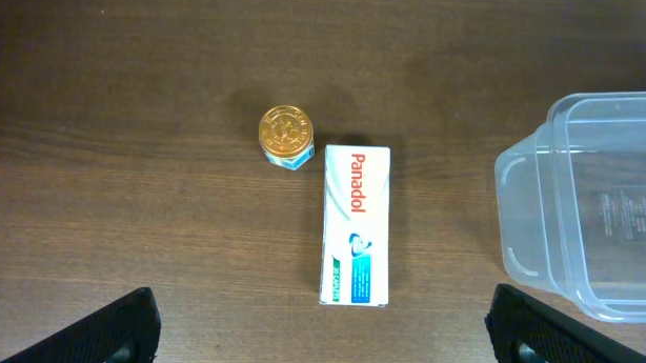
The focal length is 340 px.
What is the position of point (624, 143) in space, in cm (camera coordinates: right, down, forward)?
(25.8, -3.2, 28.6)

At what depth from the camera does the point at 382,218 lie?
0.259 metres

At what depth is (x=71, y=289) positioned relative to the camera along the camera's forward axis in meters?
0.277

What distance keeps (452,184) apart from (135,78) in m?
0.301

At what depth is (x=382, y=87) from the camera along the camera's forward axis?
1.021 ft

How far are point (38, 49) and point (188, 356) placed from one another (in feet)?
1.015

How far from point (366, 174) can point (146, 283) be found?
0.199 metres

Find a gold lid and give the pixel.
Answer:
(285,133)

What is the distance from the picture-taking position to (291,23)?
1.063 ft

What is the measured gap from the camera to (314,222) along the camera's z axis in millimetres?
287

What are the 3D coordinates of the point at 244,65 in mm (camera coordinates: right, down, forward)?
(-72, -106, 316)

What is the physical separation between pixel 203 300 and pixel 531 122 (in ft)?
1.060

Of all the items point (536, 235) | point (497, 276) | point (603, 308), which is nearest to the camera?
point (603, 308)

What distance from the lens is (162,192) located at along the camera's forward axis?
29.3 cm

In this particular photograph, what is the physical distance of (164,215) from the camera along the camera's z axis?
0.948 ft

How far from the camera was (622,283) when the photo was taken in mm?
277

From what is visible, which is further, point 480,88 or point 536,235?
point 480,88

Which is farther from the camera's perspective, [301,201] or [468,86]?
[468,86]
